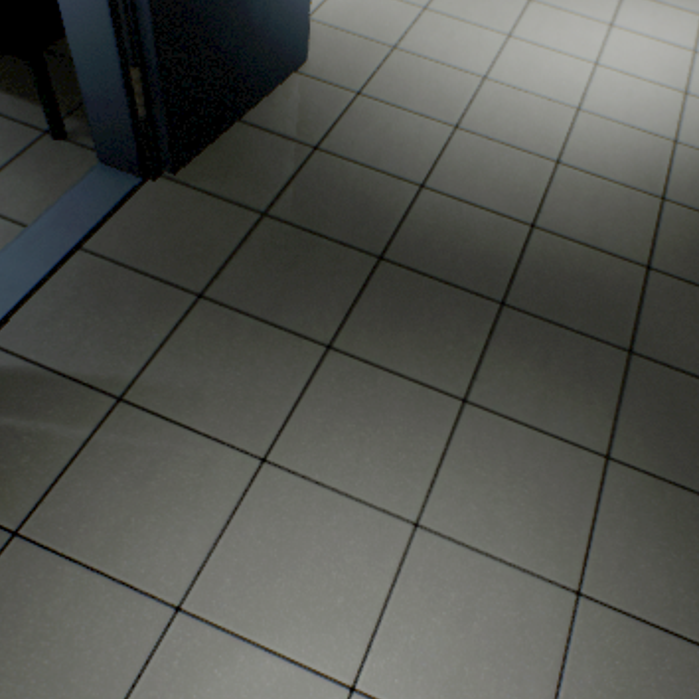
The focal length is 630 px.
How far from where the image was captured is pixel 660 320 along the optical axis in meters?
2.48

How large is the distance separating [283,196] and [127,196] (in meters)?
0.61

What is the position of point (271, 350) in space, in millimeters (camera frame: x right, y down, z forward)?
(-265, 17, 2177)

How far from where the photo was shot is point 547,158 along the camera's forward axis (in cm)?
307

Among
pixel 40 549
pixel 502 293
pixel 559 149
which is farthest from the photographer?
pixel 559 149

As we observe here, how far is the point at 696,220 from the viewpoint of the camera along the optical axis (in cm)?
291

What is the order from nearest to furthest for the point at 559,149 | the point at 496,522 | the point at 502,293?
the point at 496,522, the point at 502,293, the point at 559,149

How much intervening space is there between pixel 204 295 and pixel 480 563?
4.34 ft

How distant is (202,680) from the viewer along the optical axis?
1484mm

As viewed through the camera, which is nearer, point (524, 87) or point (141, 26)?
point (141, 26)

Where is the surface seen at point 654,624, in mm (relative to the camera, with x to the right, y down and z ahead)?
(866, 785, 1695)

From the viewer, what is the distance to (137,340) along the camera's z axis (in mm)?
2141

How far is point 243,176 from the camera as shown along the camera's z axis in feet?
9.01

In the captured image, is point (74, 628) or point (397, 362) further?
point (397, 362)

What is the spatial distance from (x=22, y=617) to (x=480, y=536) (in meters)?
1.26

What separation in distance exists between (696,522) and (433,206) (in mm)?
1588

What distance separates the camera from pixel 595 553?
182cm

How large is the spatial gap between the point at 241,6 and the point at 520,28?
1897 millimetres

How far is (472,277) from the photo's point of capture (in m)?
2.52

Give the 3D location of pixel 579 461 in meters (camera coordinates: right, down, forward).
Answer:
(0.75, 0.37, 2.02)

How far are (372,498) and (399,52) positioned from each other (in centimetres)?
258

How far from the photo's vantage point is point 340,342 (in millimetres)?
2232

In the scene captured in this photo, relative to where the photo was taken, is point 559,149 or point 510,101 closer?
point 559,149
